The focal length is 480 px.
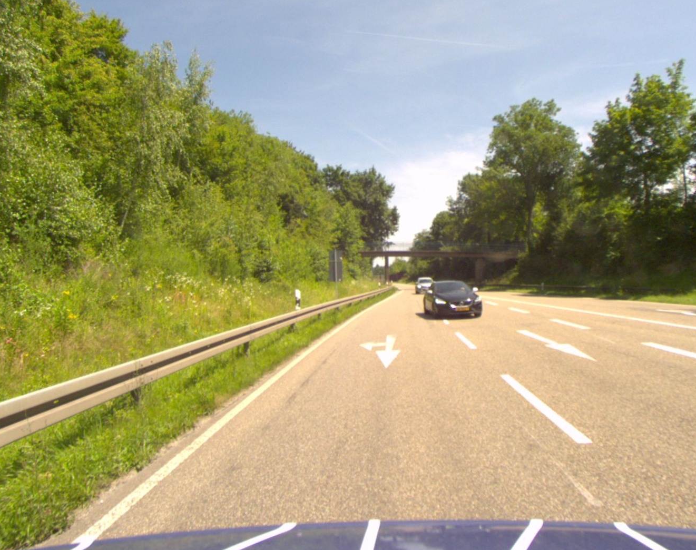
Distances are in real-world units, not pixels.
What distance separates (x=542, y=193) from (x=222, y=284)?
43152 millimetres

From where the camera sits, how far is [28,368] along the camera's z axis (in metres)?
7.81

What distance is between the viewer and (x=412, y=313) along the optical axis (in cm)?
2195

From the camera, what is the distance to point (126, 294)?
12.9 metres

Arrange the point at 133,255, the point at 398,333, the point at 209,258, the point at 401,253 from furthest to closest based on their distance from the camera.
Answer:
the point at 401,253
the point at 209,258
the point at 133,255
the point at 398,333

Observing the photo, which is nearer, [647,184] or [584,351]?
[584,351]

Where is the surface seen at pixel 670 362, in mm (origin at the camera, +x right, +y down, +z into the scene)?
(5735, 1540, 8143)

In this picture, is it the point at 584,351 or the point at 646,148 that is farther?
the point at 646,148

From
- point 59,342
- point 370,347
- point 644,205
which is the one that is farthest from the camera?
point 644,205

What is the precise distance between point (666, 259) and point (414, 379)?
30.2m

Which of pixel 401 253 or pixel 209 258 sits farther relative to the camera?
pixel 401 253

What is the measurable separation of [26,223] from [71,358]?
19.1 feet

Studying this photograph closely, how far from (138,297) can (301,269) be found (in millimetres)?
20884

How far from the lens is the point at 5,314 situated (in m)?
8.03

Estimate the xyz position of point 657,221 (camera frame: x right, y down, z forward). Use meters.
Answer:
(21.14, -3.61, 31.46)

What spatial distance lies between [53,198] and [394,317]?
1250 cm

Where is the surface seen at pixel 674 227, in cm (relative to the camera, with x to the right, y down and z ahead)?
(2182, -315, 3077)

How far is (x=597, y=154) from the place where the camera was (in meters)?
35.7

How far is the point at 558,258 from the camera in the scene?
4883cm

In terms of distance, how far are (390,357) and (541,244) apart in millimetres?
46603

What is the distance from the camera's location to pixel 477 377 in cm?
772

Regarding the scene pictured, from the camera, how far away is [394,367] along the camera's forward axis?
8946 mm

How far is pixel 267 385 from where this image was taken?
311 inches
